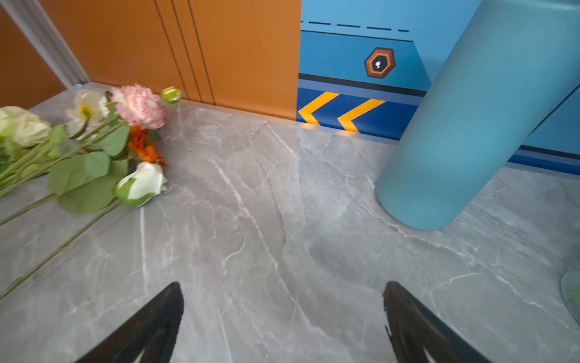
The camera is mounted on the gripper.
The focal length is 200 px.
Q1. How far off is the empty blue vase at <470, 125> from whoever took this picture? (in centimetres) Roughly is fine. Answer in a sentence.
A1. The photo places the empty blue vase at <470, 125> at a depth of 17 cm.

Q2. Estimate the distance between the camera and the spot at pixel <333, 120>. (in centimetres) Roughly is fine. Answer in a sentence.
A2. The depth at the spot at pixel <333, 120> is 42 cm.

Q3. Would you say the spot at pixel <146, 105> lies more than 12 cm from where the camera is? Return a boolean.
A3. True

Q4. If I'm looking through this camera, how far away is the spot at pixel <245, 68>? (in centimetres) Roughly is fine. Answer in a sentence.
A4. From where the picture was taken, the spot at pixel <245, 68> is about 41 cm away.

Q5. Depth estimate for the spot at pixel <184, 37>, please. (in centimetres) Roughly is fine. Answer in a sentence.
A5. The z-distance from the camera to the spot at pixel <184, 37> is 40 cm.

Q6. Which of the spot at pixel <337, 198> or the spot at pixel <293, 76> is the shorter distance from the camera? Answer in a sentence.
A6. Between the spot at pixel <337, 198> and the spot at pixel <293, 76>, the one more in the foreground is the spot at pixel <337, 198>.

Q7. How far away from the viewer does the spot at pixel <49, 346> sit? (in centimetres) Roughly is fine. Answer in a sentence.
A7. From the lens, the spot at pixel <49, 346> is about 19 cm away.

